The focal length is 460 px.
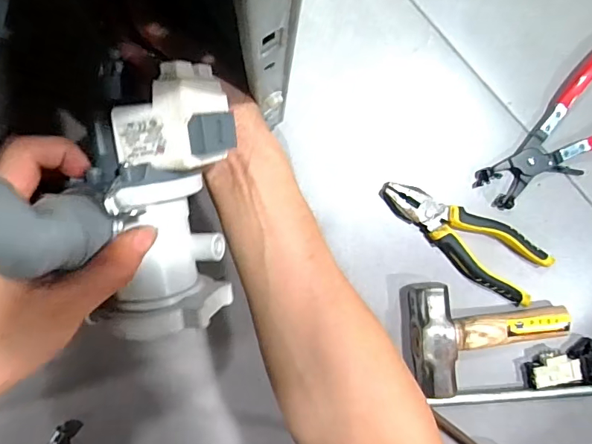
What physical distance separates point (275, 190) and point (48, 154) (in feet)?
0.439

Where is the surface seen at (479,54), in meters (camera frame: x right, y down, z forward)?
(0.193, -0.176, 0.473)

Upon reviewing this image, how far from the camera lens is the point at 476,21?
1.552 feet

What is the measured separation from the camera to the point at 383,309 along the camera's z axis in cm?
47.6

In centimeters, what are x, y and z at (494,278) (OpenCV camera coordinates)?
(20.1, 5.7, 45.5)

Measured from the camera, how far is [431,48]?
469 millimetres

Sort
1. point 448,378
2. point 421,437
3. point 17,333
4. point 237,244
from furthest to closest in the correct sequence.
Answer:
1. point 448,378
2. point 237,244
3. point 421,437
4. point 17,333

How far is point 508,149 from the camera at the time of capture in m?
0.471

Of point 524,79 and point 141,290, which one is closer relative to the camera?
point 141,290

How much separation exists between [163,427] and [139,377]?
0.183 ft

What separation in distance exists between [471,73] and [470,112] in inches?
1.64

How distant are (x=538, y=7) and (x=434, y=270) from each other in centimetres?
29.9

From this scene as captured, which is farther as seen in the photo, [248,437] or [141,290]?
[248,437]

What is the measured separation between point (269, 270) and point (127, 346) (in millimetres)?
223

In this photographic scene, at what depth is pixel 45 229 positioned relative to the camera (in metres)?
0.208

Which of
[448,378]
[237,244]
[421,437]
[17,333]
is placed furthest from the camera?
[448,378]

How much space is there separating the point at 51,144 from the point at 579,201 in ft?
1.580

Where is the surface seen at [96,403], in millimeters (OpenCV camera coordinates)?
(-192, 175, 459)

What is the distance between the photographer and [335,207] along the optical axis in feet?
1.548

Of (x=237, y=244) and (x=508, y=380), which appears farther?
(x=508, y=380)

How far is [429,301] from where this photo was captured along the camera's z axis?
1.448 feet

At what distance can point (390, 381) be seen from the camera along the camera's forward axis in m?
0.284

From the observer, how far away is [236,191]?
320 mm
